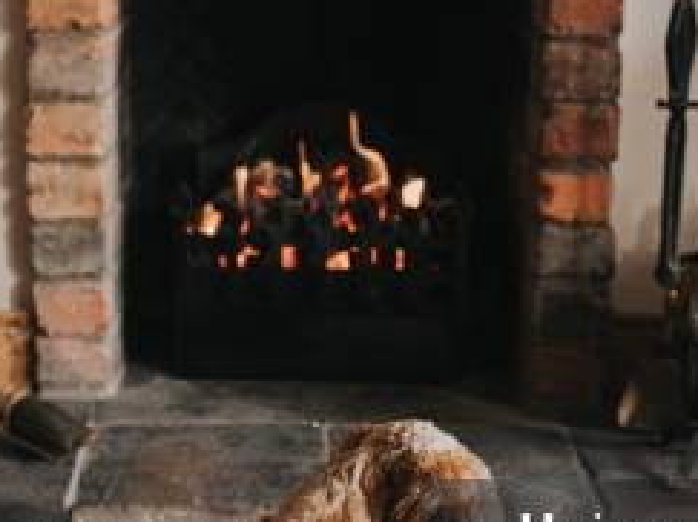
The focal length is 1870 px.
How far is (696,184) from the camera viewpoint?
3.24m

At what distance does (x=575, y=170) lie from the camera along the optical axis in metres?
3.21

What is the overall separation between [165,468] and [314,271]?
55 cm

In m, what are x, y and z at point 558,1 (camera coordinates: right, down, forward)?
(0.35, -0.43, 3.16)

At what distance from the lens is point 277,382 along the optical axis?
11.2ft

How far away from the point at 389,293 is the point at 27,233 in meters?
0.66

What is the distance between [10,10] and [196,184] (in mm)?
557

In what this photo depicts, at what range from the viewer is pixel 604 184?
10.5ft

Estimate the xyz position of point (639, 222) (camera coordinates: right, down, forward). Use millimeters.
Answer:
(500, -66, 3265)

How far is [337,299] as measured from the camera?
11.1ft

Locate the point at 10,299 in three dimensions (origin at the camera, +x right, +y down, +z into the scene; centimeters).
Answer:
(-60, 7, 330)

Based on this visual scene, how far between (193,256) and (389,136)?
429mm

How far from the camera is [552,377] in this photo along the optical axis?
3.29 m

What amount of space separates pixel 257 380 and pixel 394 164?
470 mm

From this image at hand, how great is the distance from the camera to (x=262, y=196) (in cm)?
336

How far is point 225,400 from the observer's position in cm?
331

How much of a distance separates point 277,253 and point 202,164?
0.28 meters

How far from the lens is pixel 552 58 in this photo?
318 cm
